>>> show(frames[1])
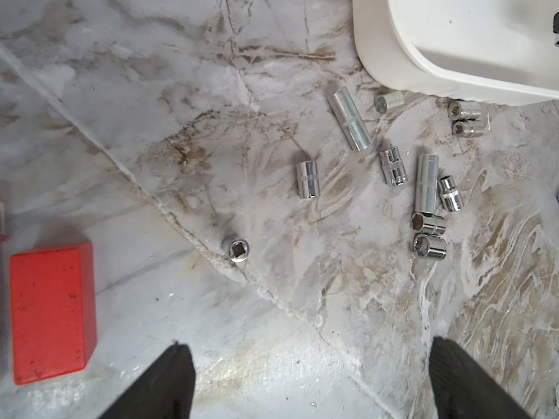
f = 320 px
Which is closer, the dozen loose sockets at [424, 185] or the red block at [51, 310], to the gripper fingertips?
the red block
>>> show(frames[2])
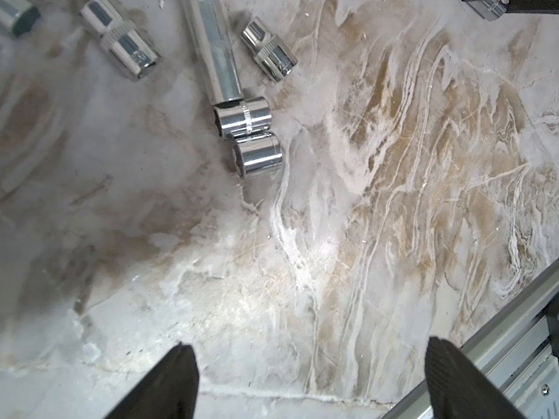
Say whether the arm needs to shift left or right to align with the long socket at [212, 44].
left
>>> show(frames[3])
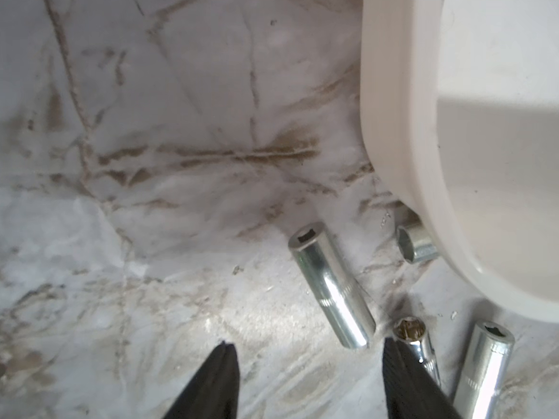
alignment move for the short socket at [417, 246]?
41 millimetres right and 8 millimetres up
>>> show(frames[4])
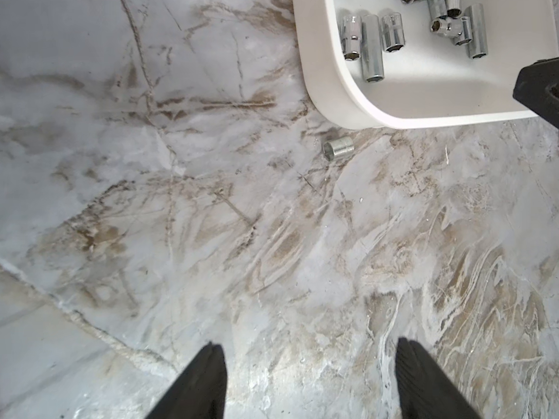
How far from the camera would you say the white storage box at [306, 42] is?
~216 millimetres
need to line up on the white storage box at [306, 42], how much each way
4 millimetres left and 66 millimetres up
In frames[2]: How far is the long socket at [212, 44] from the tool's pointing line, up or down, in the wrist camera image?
72 millimetres up
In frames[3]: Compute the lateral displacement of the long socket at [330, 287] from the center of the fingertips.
7 millimetres right
